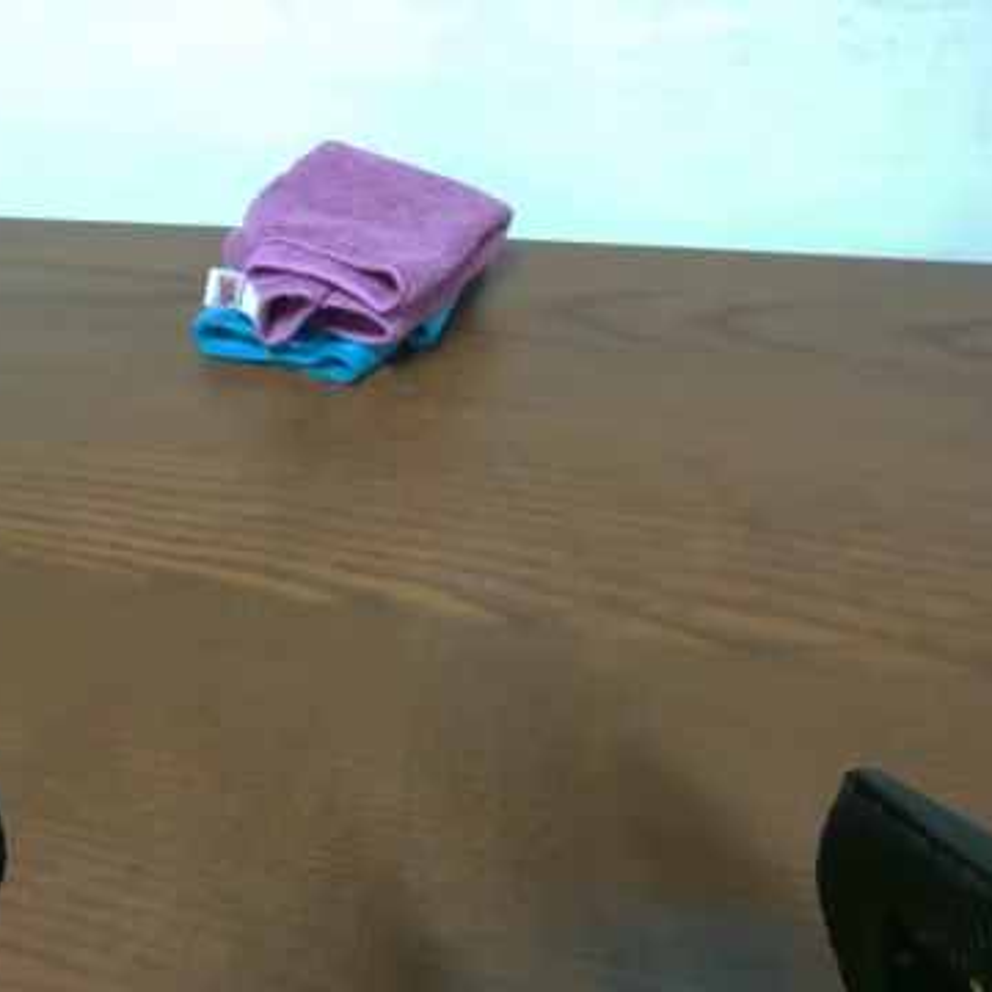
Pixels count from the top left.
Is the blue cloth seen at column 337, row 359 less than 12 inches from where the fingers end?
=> No.
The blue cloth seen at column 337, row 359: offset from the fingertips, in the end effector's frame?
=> 1.4 inches left / 2.7 inches down / 14.9 inches forward.
